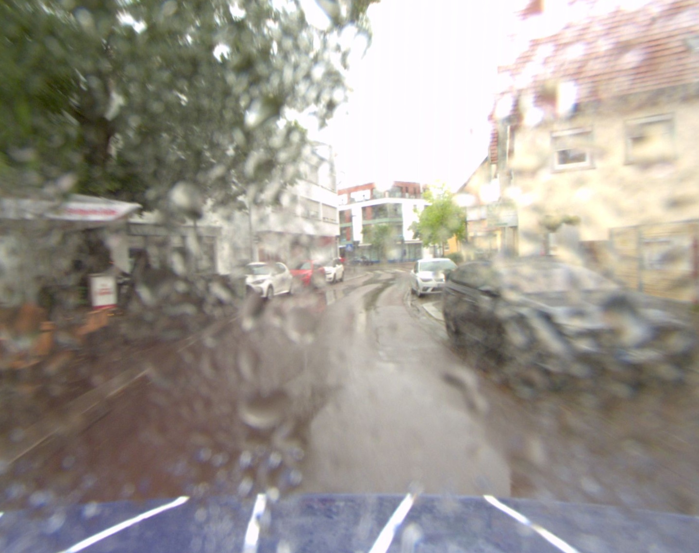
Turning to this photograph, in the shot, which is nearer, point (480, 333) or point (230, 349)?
point (480, 333)

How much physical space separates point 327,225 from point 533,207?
834 inches

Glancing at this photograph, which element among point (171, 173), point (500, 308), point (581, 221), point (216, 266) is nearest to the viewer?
point (500, 308)

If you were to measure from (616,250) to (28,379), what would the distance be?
14.3 m

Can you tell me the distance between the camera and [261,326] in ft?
35.4

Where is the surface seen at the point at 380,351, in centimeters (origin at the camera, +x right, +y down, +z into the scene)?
(44, 129, 792)

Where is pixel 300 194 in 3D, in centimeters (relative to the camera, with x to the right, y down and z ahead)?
(-357, -557, 2979)

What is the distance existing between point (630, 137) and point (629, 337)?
12244mm

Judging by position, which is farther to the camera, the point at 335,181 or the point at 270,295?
the point at 335,181

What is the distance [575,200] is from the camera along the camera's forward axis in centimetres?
1561

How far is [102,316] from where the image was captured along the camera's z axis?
26.4ft

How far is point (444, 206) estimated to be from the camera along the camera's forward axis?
2852cm

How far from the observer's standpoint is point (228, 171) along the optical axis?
39.6 ft

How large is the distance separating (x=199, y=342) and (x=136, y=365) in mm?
1908

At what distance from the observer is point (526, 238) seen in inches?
635

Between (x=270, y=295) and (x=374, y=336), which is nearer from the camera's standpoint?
(x=374, y=336)

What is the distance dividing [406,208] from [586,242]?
188ft

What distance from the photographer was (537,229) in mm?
15999

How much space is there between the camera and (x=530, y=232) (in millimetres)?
16077

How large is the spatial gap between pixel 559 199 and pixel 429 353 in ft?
33.8

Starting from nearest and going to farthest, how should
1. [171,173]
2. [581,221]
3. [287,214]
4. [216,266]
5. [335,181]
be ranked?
[171,173] → [581,221] → [216,266] → [287,214] → [335,181]

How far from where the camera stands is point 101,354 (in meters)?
7.23

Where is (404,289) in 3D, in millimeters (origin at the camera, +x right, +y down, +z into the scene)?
(2216, 621, 21226)
